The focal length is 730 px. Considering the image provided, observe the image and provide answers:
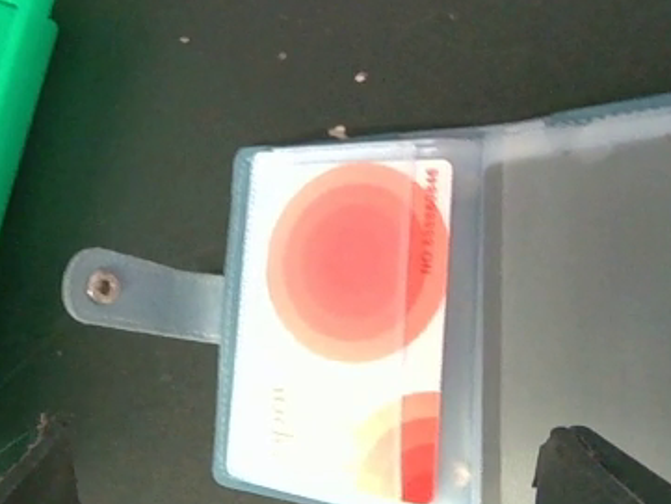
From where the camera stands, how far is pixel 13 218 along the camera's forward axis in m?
0.295

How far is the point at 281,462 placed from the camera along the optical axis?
0.654 feet

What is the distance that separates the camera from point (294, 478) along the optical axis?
0.197m

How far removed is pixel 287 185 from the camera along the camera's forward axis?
0.210 metres

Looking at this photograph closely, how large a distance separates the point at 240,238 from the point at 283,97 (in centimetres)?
4.8

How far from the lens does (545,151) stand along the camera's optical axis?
175 mm

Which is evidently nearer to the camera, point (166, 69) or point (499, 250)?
point (499, 250)

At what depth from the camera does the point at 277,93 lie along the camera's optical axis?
9.18 inches

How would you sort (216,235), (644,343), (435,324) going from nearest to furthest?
(644,343) → (435,324) → (216,235)

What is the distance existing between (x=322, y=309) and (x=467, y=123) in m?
0.064

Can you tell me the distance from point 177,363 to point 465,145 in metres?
0.118

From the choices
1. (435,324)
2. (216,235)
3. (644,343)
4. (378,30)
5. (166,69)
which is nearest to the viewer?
(644,343)

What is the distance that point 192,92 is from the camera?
0.830 ft

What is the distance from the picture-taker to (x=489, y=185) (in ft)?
0.599

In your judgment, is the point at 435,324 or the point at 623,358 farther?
the point at 435,324

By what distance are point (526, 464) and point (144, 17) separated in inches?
8.18

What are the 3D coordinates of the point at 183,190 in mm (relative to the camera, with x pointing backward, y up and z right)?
(-248, 21, -53)

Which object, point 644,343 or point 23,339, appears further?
point 23,339

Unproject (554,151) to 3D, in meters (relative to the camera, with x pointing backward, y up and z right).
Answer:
(-0.174, 0.024, 0.051)

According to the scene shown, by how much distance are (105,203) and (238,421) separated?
107 millimetres

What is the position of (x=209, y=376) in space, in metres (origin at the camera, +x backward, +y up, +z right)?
(-0.231, -0.039, -0.040)

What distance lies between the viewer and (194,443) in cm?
23.1

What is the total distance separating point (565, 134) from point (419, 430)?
79mm
